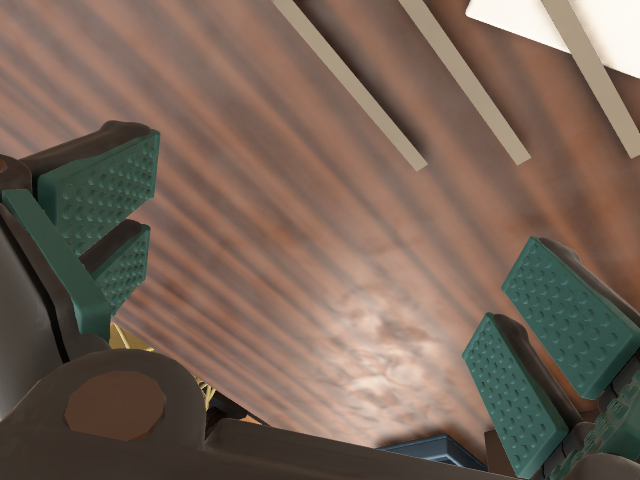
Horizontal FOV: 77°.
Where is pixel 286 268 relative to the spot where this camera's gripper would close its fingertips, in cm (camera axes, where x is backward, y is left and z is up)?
(-19.2, 3.0, -1.7)

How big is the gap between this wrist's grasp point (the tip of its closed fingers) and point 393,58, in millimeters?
132

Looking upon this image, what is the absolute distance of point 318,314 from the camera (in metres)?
0.35

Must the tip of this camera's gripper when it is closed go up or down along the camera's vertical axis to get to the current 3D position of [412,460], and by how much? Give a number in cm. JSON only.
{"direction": "down", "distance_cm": 1.9}

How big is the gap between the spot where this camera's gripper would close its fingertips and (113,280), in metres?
0.06

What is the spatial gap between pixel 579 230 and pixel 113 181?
0.26m

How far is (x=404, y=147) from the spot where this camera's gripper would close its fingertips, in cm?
12.4

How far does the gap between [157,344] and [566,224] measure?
39.2 cm

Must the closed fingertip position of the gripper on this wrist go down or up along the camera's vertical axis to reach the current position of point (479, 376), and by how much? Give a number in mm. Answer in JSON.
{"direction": "down", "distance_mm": 39}

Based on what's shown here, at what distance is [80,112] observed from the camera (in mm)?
266

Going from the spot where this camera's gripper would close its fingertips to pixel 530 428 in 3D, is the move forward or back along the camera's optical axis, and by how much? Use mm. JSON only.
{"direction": "back", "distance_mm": 24}

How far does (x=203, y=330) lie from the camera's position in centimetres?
39.9

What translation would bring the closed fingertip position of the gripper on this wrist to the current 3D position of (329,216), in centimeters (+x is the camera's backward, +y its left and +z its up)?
(-15.2, -0.3, 2.2)

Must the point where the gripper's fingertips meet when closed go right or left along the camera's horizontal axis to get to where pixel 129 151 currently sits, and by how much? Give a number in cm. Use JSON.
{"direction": "left", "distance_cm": 4.9}

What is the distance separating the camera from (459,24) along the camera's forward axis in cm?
19.4

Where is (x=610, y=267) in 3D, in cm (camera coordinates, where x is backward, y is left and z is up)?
(-26.3, -18.9, -1.8)

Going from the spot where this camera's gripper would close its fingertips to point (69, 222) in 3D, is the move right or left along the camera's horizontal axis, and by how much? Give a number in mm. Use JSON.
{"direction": "left", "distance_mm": 52}

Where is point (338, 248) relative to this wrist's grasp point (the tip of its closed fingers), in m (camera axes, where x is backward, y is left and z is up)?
(-0.169, -0.010, -0.001)

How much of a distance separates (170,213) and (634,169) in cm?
29.9

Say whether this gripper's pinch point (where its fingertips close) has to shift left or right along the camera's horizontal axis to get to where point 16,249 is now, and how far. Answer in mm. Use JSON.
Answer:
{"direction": "left", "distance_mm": 43}
